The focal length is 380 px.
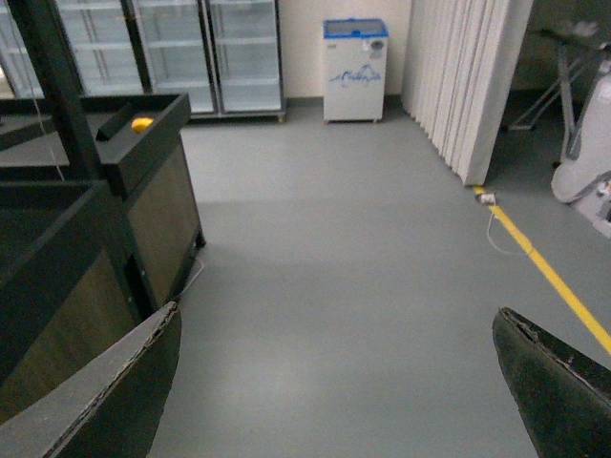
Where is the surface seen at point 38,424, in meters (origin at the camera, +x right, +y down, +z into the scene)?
(-0.043, 0.031, 0.061)

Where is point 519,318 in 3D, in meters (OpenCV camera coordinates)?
(0.052, 0.021, 0.092)

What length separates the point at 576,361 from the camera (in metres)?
0.08

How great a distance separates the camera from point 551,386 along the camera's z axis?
3.11 inches

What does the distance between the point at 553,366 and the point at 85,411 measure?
0.09 meters

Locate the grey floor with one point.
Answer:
(363, 286)

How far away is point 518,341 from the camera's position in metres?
0.09

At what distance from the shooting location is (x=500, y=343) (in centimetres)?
9.6

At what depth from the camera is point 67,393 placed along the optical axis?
0.07 m

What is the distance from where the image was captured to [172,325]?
9.2cm

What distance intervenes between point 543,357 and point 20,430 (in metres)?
0.10

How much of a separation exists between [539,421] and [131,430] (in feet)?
0.29

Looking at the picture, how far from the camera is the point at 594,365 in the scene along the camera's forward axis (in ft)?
0.25

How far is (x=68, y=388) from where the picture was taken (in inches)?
2.70
